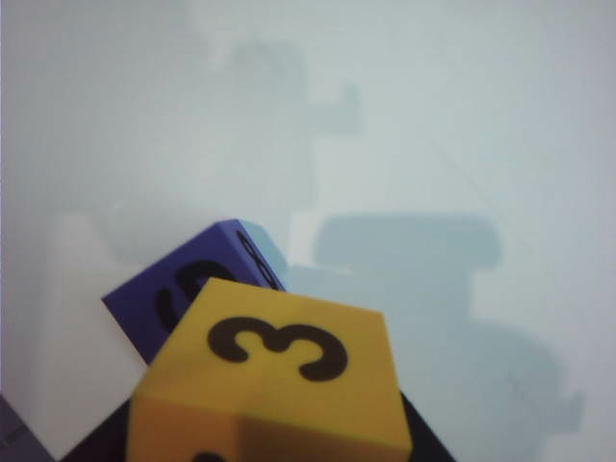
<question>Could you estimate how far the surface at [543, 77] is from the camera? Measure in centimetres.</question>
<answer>about 20.3cm</answer>
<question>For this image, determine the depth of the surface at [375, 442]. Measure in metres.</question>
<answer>about 0.073m</answer>
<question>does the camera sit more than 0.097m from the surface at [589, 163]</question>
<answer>yes</answer>
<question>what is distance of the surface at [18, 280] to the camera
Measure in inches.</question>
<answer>about 8.1in</answer>
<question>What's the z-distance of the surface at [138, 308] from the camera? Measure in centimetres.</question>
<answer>about 15.6cm</answer>
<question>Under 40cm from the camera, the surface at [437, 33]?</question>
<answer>yes</answer>
